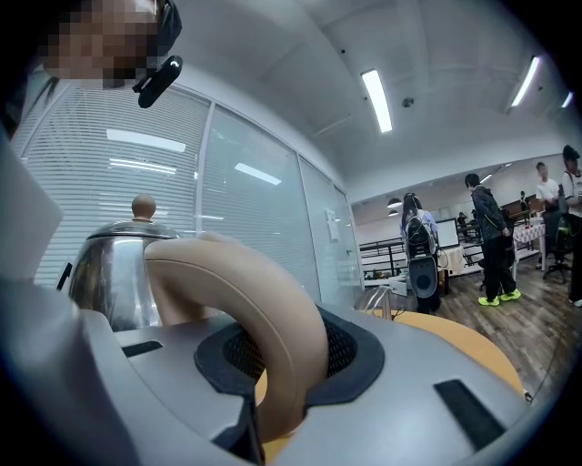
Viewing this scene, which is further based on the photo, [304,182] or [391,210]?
[391,210]

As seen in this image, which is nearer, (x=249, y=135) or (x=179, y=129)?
(x=179, y=129)

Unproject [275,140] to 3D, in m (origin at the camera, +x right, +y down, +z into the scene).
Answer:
(-0.165, -0.974, 1.288)

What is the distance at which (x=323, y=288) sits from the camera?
144.9 cm

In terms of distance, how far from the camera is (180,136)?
1.909ft

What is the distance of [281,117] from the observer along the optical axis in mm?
1471

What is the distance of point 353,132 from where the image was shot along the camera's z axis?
249.8 cm

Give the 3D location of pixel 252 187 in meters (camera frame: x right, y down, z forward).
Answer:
(-0.285, -0.333, 0.950)

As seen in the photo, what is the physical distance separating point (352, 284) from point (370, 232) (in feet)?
11.691

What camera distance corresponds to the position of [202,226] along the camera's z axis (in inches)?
25.05

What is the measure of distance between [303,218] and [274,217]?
1.339 ft

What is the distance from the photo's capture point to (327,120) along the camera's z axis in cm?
225.4

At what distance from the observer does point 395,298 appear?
82.24 inches

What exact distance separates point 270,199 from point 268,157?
438 millimetres

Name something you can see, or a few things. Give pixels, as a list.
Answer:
- curved handle (259, 313)

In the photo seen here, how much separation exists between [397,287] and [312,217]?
2265 millimetres

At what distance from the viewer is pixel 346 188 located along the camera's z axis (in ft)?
10.571

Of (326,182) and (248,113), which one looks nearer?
(248,113)
